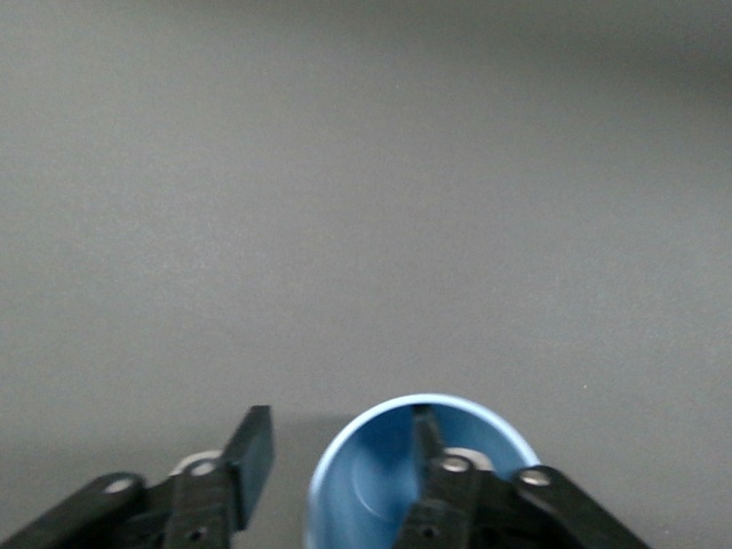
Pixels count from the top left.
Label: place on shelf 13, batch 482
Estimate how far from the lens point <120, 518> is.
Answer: 10.0 cm
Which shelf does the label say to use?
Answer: The label says to use shelf 13.
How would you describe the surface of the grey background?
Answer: Plain, with a fine speckled grain
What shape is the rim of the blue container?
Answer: The rim is round.
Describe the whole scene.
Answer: A plain grey surface fills most of the view. At the bottom, two black gripper fingers with metal screws reach in, and one of them extends into the open top of a light blue cup.
